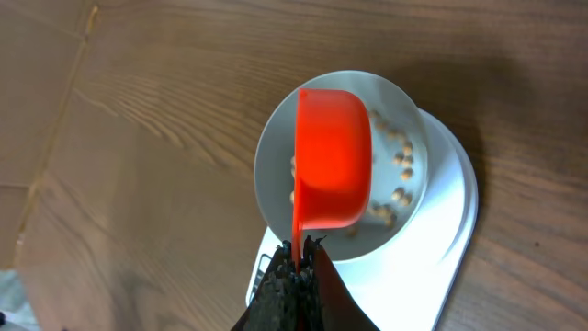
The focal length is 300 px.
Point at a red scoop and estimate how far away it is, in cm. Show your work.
Position in the image: (333, 134)
Edges: (295, 176), (370, 179)
Apparent span = sqrt((370 - 295)^2 + (179 - 176)^2) = 75 px
Physical span: about 2.8 cm
Depth = focal length * physical span / apparent span = 300 * 2.8 / 75 = 11.2 cm
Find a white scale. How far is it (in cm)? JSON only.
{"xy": [399, 279], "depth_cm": 19.8}
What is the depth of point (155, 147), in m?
0.456
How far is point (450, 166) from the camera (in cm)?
18.8
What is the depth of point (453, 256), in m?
0.194
